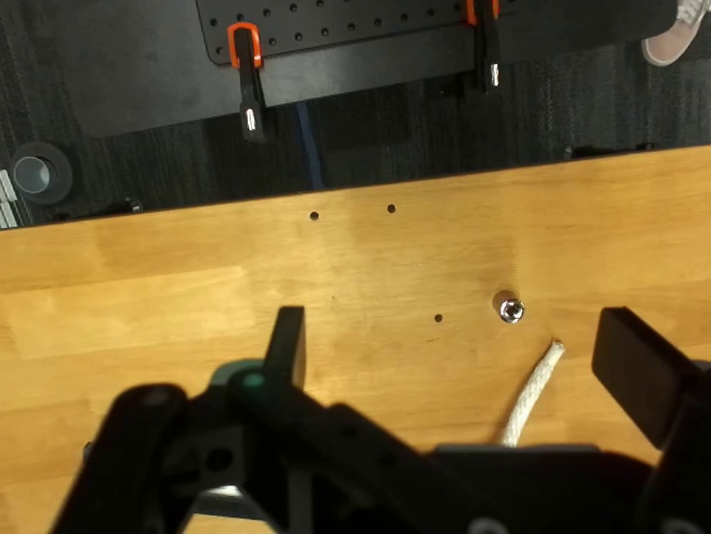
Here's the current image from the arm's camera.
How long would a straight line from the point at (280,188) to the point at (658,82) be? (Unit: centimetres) 97.6 cm.
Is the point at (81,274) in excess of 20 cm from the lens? Yes.
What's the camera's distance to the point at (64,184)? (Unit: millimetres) 1332 mm.
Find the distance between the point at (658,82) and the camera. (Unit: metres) 1.353 m.
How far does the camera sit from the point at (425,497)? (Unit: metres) 0.074 m.
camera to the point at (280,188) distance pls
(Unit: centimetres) 140.0 cm.
